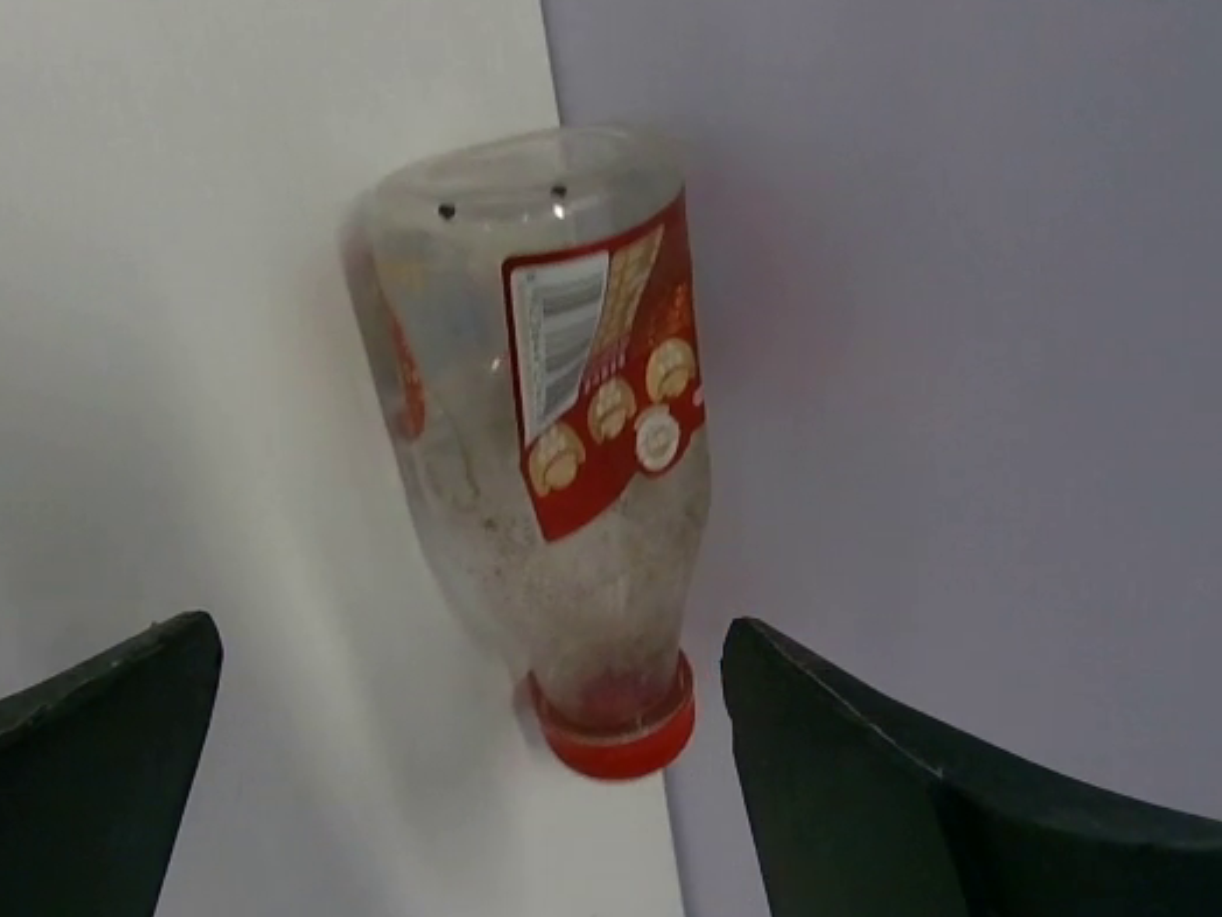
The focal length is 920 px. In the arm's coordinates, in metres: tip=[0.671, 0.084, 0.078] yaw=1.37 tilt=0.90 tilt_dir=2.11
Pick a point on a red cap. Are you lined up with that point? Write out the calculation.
Red cap: pixel (602, 757)
Spot straight below the gripper: (308, 558)
Error right in the image ~ 0.056 m
Error up in the image ~ -0.055 m
Image right, in the arm's axes = (cos(yaw), sin(yaw)) = (cos(1.37), sin(1.37)) = (0.199, 0.980)
Image up, in the arm's axes = (-sin(yaw), cos(yaw)) = (-0.980, 0.199)
Move = error right * image right + error up * image up = 0.056 * (0.199, 0.980) + (-0.055) * (-0.980, 0.199) = (0.065, 0.044) m
Target = tip + move = (0.671, 0.084) + (0.065, 0.044) = (0.736, 0.128) m
Length of the move = sqrt(0.065**2 + 0.044**2) = 0.078 m
Lined up (within 0.02 m)? 0.078 >= 0.02, so no
